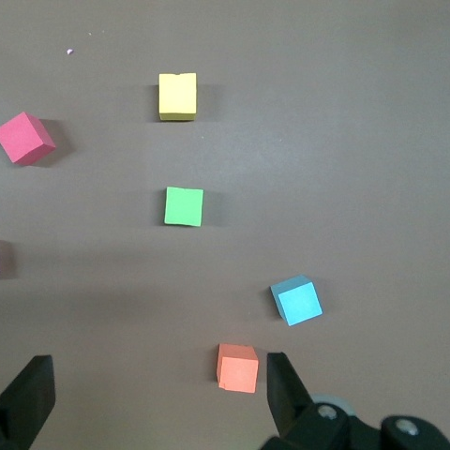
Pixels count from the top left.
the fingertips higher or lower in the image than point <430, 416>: higher
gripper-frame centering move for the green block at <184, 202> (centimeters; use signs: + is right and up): 1.4, 4.9
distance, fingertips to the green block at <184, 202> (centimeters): 44.0
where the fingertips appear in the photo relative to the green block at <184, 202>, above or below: below
